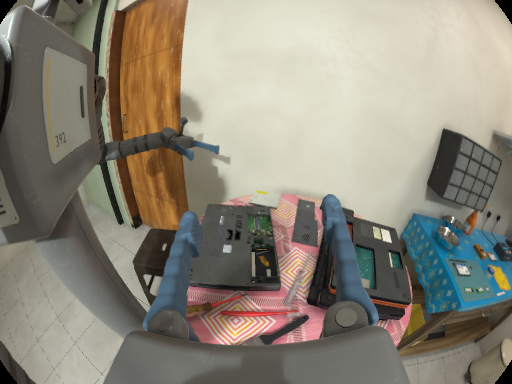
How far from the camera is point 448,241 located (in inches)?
19.22

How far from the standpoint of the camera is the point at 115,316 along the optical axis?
0.987 ft

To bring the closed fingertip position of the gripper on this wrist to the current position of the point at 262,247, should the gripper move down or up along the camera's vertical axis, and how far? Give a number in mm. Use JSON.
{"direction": "down", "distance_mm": 148}

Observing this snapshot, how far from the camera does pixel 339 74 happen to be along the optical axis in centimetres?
60.8

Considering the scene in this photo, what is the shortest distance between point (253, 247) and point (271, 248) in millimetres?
57

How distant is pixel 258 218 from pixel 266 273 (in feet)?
0.811

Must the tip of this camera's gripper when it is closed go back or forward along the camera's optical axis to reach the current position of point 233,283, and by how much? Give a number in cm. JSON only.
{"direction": "forward", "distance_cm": 24.5}

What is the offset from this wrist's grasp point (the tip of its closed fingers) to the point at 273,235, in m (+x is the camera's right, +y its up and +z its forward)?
(0.054, -0.119, 0.422)

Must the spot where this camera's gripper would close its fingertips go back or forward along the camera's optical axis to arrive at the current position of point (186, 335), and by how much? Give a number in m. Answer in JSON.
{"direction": "back", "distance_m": 0.116}

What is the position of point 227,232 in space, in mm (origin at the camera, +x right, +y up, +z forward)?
(-94, -133, 593)

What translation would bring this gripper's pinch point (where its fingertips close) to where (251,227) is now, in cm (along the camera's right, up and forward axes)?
(-1.9, -10.0, 46.6)

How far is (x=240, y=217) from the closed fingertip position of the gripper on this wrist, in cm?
50.5

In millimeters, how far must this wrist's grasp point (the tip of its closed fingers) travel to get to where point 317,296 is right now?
350

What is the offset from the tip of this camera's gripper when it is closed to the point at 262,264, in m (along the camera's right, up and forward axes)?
(0.015, -0.182, 0.324)

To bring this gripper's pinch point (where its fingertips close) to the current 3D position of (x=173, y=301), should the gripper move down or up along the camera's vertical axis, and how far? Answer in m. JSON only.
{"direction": "down", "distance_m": 0.032}

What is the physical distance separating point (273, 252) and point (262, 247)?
3.8 centimetres

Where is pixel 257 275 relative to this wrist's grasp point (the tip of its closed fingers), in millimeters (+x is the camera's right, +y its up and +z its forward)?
(0, -200, 288)

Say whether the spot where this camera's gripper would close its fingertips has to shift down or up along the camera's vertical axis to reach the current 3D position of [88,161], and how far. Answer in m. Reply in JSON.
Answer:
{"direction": "up", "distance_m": 0.085}

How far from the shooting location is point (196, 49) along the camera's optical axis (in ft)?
2.362

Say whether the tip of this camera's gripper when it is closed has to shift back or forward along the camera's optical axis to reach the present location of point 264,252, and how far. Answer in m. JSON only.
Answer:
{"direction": "forward", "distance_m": 0.366}
